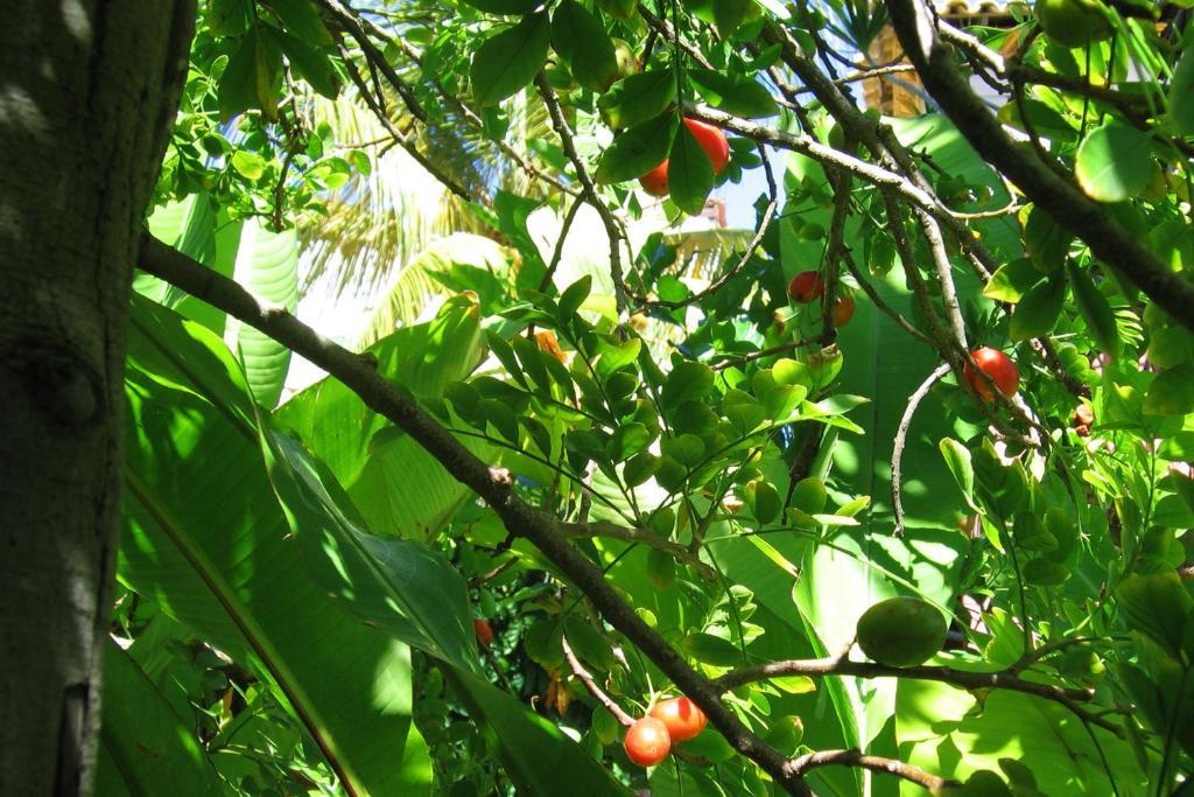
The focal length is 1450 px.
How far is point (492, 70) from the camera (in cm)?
92.1
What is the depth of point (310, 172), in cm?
176.7
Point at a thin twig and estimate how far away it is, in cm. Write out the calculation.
Position in the image: (919, 675)
Edge pixels: (718, 678), (1121, 728)
Size in pixels = sqrt((1121 - 718)^2 + (728 - 678)^2) = 406 px
True size ≈ 21.7 cm
Depth = focal length * true size / size in pixels = 1450 * 21.7 / 406 = 77.5 cm
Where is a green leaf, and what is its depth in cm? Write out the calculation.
Position in the image: (394, 459)
Edge pixels: (365, 518), (451, 299)
Size in pixels = sqrt((451 - 365)^2 + (518 - 299)^2) = 235 px
True size ≈ 23.4 cm
Depth = focal length * true size / size in pixels = 1450 * 23.4 / 235 = 144.4 cm
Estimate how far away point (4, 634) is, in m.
0.570
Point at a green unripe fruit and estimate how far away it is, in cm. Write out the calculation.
Position in the image: (901, 633)
Edge pixels: (858, 634), (946, 629)
Size in pixels = sqrt((946 - 858)^2 + (634 - 629)^2) = 88 px
True size ≈ 4.6 cm
Depth = focal length * true size / size in pixels = 1450 * 4.6 / 88 = 75.8 cm
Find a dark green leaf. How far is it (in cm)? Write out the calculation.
Position in the image: (1094, 309)
Edge pixels: (1070, 261), (1116, 356)
Size in pixels = sqrt((1116 - 1070)^2 + (356 - 261)^2) = 106 px
True size ≈ 5.7 cm
Depth = focal length * true size / size in pixels = 1450 * 5.7 / 106 = 78.0 cm
